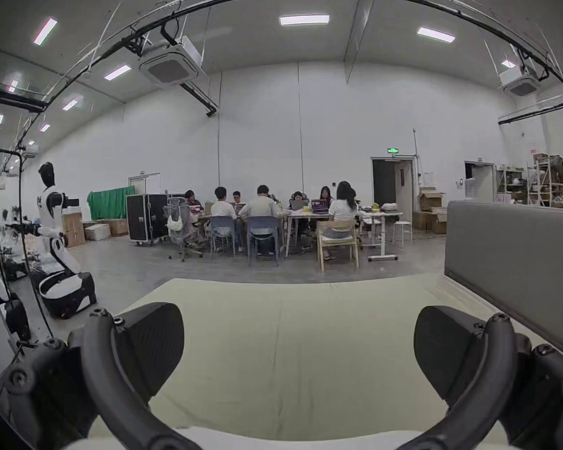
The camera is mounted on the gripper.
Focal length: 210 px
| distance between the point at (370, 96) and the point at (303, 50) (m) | 2.6 |
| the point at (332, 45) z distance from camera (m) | 4.4 |
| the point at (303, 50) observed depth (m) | 4.7 |
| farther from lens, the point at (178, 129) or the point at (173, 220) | point at (178, 129) |
